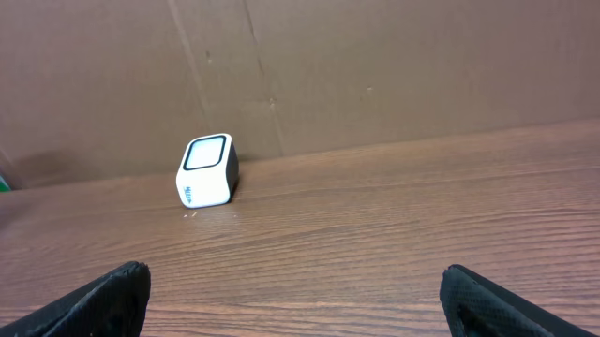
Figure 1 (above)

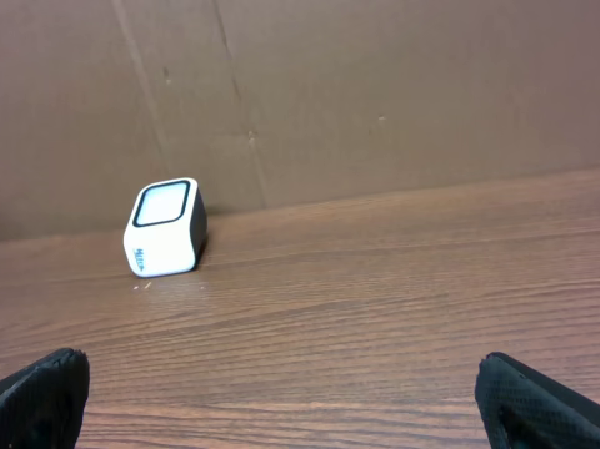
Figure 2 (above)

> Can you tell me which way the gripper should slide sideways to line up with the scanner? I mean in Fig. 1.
left
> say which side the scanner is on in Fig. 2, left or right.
left
